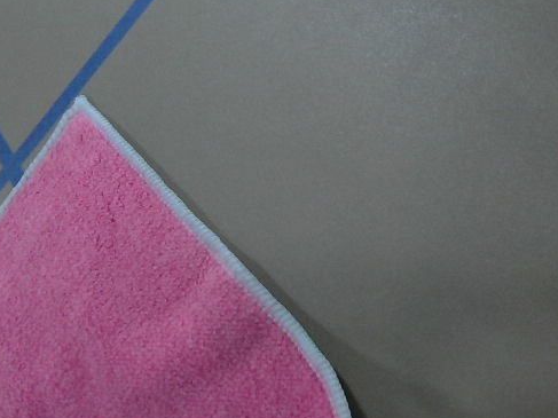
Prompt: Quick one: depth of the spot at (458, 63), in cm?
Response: 18.9 centimeters

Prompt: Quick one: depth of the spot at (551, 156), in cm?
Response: 16.9 centimeters

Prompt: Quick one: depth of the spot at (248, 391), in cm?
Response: 20.2 centimeters

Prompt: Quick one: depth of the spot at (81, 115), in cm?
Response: 27.3 centimeters

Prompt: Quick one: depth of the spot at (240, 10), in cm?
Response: 24.2 centimeters

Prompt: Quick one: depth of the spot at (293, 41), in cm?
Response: 22.4 centimeters

